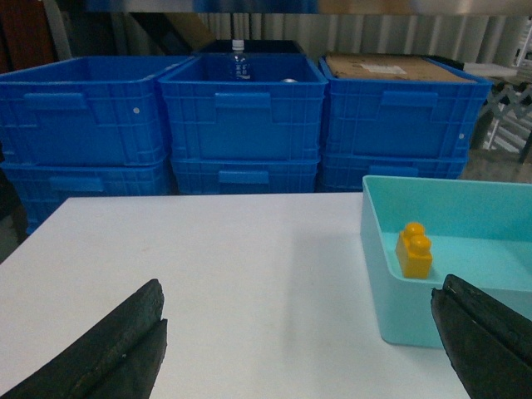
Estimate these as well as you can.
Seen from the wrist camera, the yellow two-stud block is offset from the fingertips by 0.177 m right.
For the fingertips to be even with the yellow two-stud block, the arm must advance 0.286 m.
